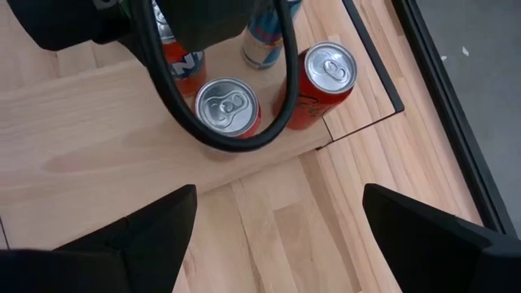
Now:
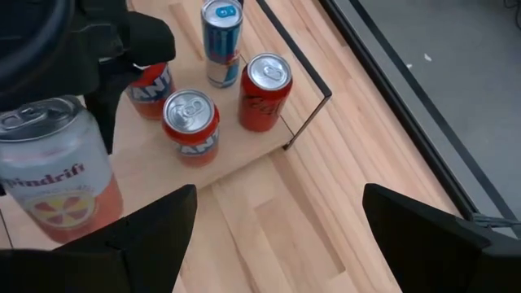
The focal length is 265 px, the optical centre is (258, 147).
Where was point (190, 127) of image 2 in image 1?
[226, 127]
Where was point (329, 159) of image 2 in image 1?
[363, 167]
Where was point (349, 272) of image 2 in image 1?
[365, 291]
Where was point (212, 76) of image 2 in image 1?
[250, 55]
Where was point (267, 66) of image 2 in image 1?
[329, 60]
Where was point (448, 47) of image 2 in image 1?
[490, 44]
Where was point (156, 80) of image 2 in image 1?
[187, 56]
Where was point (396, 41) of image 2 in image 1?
[435, 28]
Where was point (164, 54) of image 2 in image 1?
moved
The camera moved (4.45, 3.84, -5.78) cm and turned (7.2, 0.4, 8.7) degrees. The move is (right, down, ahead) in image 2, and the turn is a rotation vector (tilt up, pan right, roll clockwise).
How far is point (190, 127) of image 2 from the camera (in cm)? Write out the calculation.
Same point in image 1: (226, 127)
Lens distortion: small
Without the rotation = (226, 127) rotated by (-7.2, -0.4, -8.7) degrees = (224, 165)
Parallax in y = 165 - 127 = 38 px
Pixels from centre = 165 - 147 = 18 px
Depth = (focal length × move down - pixels from centre × move ahead) / parallax = (265 × 3.84 - 18 × (-5.78)) / 38 = (1017.6 - (-104.04)) / 38 = 1121.64 / 38 = 29.5 cm
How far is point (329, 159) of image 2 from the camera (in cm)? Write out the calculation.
Same point in image 1: (363, 167)
Lens distortion: small
Without the rotation = (363, 167) rotated by (-7.2, -0.4, -8.7) degrees = (367, 184)
Parallax in x = 367 - 329 = 38 px
Pixels from centre = 367 - 258 = 109 px
Depth = (focal length × move right - pixels from centre × move ahead) / parallax = (265 × 4.45 - 109 × (-5.78)) / 38 = (1179.25 - (-630.02)) / 38 = 1809.27 / 38 = 47.6 cm
